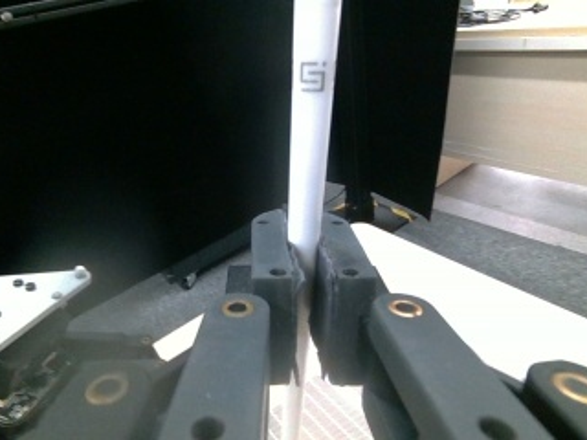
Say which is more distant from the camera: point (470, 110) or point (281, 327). That's point (470, 110).
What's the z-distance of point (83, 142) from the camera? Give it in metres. It's about 1.08 m away.
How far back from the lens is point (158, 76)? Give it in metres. Roughly 1.17 m.
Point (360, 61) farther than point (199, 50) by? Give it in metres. Close to 0.21 m.
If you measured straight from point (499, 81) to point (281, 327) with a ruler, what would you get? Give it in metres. Roughly 1.64 m.
